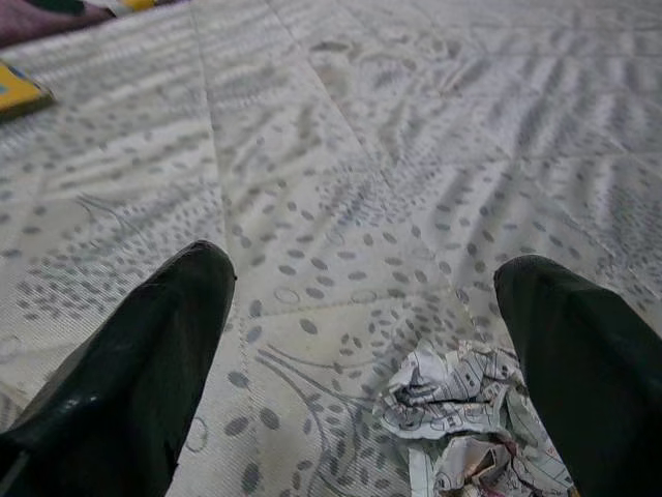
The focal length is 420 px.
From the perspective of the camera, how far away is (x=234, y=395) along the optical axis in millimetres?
153

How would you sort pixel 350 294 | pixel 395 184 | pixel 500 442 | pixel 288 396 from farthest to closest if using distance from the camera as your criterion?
pixel 395 184 > pixel 350 294 > pixel 288 396 > pixel 500 442

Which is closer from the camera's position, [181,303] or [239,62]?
[181,303]

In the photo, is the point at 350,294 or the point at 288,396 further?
the point at 350,294

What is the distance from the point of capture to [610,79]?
1.363 feet

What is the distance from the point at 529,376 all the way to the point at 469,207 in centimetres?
16.7

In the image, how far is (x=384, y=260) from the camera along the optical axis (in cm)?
20.7

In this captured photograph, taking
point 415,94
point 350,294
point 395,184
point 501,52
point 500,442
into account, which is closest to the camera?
point 500,442

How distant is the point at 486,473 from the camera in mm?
125

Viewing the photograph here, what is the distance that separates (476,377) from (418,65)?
341 millimetres

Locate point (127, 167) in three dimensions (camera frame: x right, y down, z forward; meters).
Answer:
(-0.123, -0.048, 0.252)

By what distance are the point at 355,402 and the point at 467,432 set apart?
4.0cm

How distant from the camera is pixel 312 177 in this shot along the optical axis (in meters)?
0.25

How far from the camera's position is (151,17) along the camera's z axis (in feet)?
1.51

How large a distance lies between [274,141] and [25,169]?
149mm

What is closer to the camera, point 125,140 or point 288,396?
point 288,396

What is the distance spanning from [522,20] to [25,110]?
22.49 inches

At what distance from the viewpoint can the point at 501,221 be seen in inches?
9.33

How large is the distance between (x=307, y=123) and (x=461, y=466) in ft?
0.80

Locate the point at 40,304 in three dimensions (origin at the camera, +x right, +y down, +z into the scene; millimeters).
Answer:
(-124, 24, 178)

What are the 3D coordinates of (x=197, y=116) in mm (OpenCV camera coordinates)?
(-98, -95, 302)

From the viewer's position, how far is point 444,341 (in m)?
0.18

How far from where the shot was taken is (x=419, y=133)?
0.30 metres
